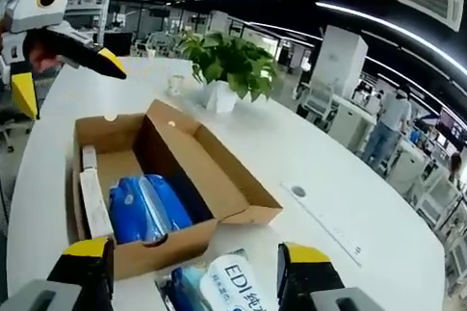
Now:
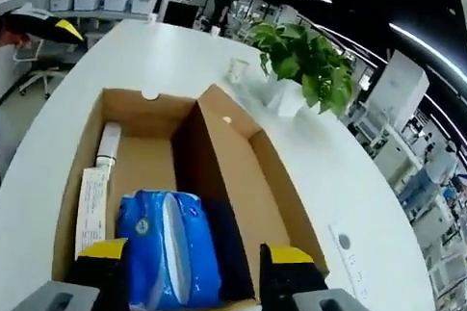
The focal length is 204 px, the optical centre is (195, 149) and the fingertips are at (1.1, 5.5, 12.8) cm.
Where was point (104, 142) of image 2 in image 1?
[85, 159]
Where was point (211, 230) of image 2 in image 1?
[175, 192]
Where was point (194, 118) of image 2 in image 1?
[147, 128]
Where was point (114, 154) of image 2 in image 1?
[95, 165]
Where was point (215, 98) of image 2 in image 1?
[158, 110]
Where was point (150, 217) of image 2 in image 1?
[132, 191]
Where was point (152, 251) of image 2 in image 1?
[139, 210]
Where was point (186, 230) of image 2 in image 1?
[158, 194]
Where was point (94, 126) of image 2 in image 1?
[76, 149]
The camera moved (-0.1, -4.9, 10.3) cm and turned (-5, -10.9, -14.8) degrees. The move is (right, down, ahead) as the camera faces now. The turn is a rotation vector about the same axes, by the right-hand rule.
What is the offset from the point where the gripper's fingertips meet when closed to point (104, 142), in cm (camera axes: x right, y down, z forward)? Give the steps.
Same point in image 1: (85, 159)
Lens distortion: too large to triangulate
Depth by eye ≈ 27.7 cm
Right of the camera ≈ -13.4 cm
Down from the camera ≈ -1.1 cm
Offset = (right, down, depth) − fingertips = (-13.4, -1.1, 27.7) − (1.1, 5.5, 12.8) = (-14.5, -6.6, 14.9) cm
Between the fingers? no
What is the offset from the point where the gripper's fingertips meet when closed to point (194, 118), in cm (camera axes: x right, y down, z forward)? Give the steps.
Same point in image 1: (147, 128)
Lens distortion: too large to triangulate
Depth by eye ≈ 31.4 cm
Right of the camera = (x − centre x) × depth / focal length = (194 − 195) × 31.4 / 204 = -0.2 cm
Down from the camera = (y − centre y) × depth / focal length = (118 − 149) × 31.4 / 204 = -4.8 cm
Offset = (right, down, depth) − fingertips = (-0.2, -4.8, 31.4) − (1.1, 5.5, 12.8) = (-1.3, -10.3, 18.6) cm
Between the fingers? no
